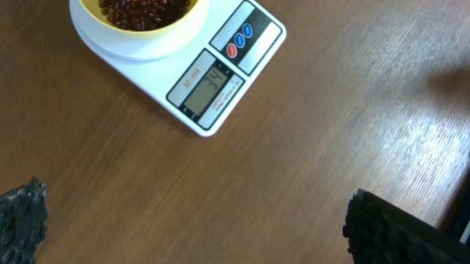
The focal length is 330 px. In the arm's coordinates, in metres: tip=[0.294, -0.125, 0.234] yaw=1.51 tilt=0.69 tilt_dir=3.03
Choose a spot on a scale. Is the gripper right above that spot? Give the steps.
Scale: at (195, 69)
Going straight down, the gripper lands at: (190, 179)
Offset right in the image ~ 0.003 m
Offset up in the image ~ 0.110 m
Image right, in the arm's axes = (cos(yaw), sin(yaw)) = (cos(1.51), sin(1.51)) = (0.061, 0.998)
Image up, in the arm's axes = (-sin(yaw), cos(yaw)) = (-0.998, 0.061)
Move = offset right * image right + offset up * image up = 0.003 * (0.061, 0.998) + 0.110 * (-0.998, 0.061) = (-0.110, 0.010) m
New position = tip + move = (0.294, -0.125) + (-0.110, 0.010) = (0.184, -0.115) m
Distance to move = sqrt((-0.110)**2 + 0.010**2) = 0.110 m
Lined up (within 0.02 m)? 0.110 >= 0.02, so no
